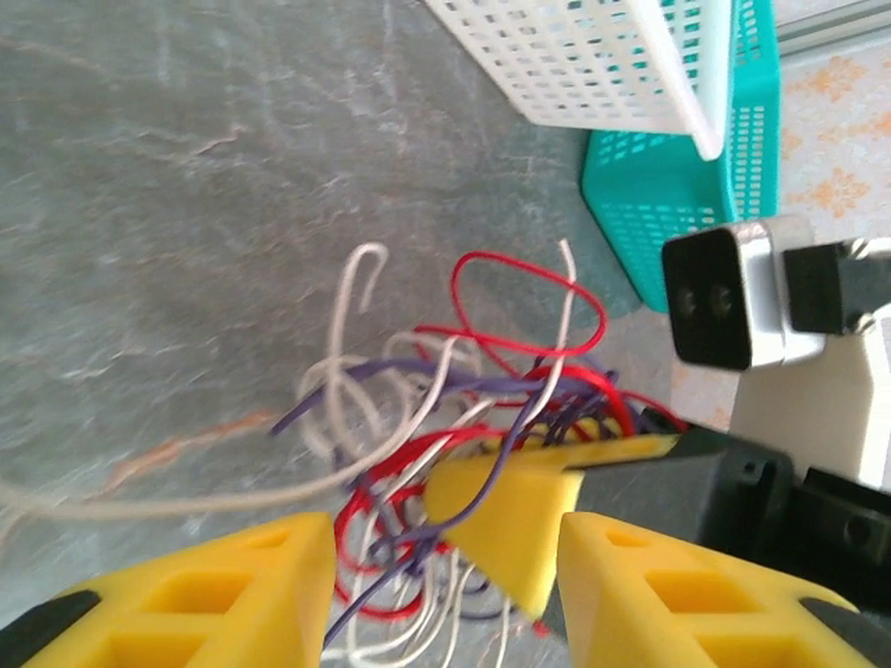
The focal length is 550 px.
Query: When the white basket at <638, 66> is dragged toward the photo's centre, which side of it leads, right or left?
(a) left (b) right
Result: (a) left
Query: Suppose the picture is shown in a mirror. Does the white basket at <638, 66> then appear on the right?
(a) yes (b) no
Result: (b) no
